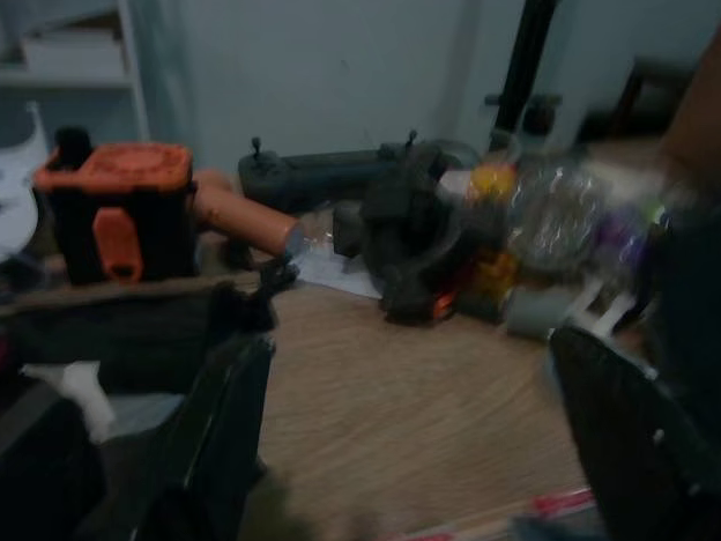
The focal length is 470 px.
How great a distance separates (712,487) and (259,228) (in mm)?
337

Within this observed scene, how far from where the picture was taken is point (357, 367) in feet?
0.928

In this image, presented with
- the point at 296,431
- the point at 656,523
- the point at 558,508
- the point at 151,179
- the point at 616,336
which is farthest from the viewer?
the point at 616,336

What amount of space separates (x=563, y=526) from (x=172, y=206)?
269 mm

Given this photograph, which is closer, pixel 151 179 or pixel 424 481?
pixel 424 481

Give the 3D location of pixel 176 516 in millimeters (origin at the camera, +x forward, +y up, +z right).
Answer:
(64, -34, -25)

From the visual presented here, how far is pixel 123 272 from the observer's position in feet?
0.967

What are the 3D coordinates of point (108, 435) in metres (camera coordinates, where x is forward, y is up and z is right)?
(0.132, -0.046, -0.071)

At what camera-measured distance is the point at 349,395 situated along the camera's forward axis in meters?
0.263

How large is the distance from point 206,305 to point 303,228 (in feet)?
0.509

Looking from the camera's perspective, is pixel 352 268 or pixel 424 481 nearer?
pixel 424 481

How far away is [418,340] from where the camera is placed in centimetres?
30.7

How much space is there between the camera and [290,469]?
222 millimetres

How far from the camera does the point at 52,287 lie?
0.300 metres

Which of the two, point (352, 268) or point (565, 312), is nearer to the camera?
point (565, 312)

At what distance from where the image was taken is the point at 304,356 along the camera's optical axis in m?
0.287

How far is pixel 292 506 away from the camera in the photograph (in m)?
0.207

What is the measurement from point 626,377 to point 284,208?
0.354 m

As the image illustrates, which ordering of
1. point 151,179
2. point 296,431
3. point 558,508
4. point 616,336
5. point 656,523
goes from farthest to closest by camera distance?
point 616,336
point 151,179
point 296,431
point 558,508
point 656,523

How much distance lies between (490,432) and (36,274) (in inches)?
11.57

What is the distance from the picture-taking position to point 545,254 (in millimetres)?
296

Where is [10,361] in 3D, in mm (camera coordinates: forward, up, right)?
(231, -45, -173)

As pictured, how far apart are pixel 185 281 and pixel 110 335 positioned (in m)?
0.082
